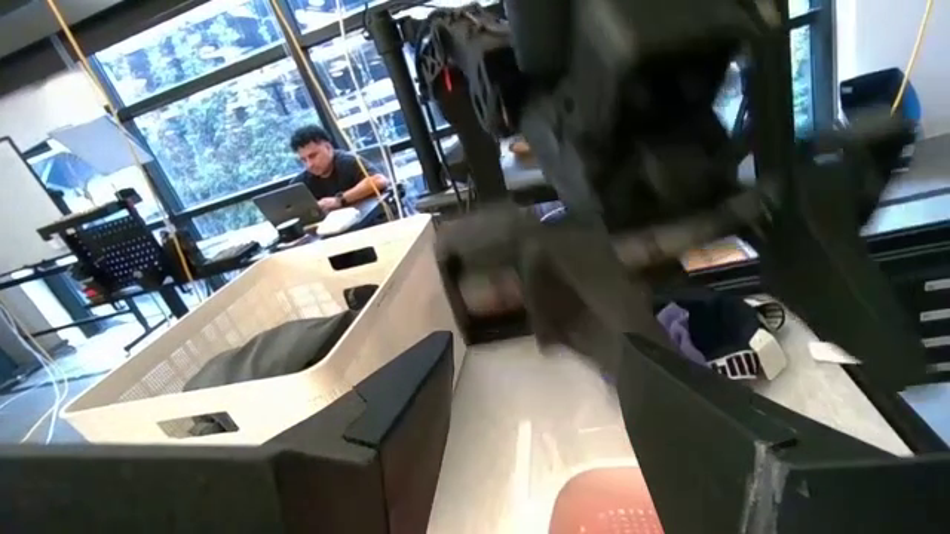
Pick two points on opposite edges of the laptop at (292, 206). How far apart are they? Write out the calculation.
Physical span ≈ 26.3 cm
Endpoints: (265, 216), (314, 199)
Span in pixels = √((314 − 265)² + (216 − 199)²) = 52 px
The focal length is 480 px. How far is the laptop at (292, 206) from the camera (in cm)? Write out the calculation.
Depth = focal length × physical span / span in pixels = 480 × 26.3 / 52 = 242.8 cm
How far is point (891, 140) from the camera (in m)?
0.17
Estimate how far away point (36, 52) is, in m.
3.28
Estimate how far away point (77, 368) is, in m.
3.68
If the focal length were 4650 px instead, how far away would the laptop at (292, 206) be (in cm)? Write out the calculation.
Depth = focal length × physical span / span in pixels = 4650 × 26.3 / 52 = 2351.8 cm
